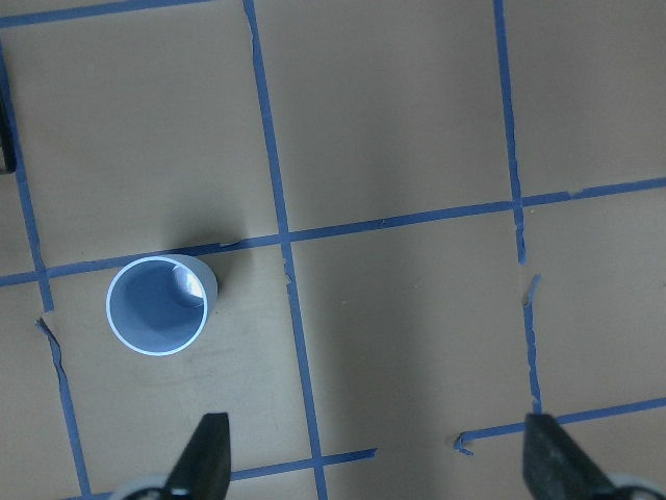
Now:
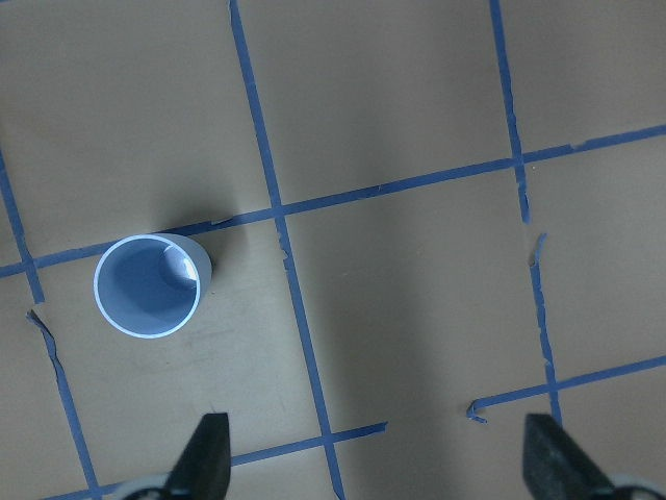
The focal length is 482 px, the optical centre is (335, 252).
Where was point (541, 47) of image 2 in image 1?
[545, 98]
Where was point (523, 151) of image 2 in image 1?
[523, 195]
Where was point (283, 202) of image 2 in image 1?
[290, 229]
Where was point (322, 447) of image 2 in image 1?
[311, 469]
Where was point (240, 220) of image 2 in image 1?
[248, 244]
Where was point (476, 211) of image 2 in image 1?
[474, 250]
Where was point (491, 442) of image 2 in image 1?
[477, 474]
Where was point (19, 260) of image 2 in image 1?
[32, 269]
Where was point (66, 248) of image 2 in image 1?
[78, 260]
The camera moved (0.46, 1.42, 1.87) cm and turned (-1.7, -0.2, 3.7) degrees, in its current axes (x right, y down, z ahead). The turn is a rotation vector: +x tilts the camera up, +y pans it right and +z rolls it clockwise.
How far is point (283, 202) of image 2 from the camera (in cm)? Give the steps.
Same point in image 1: (290, 229)
Lens distortion: small
Without the rotation = (290, 229) rotated by (1.7, 0.2, -3.7) degrees = (290, 218)
Disparity in y = 218 - 202 = 16 px
Pixels from centre = 218 - 252 = -34 px
Depth = (focal length * move down - pixels from centre * move ahead) / disparity = (482 * 1.42 - (-34) * 1.87) / 16 = (684.44 - (-63.58)) / 16 = 748.02 / 16 = 46.8 cm
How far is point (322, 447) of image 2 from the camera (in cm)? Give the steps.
Same point in image 1: (311, 469)
Lens distortion: small
Without the rotation = (311, 469) rotated by (1.7, 0.2, -3.7) degrees = (326, 453)
Disparity in y = 453 - 447 = 6 px, too small to triangulate
Depth by eye: about 50.0 cm
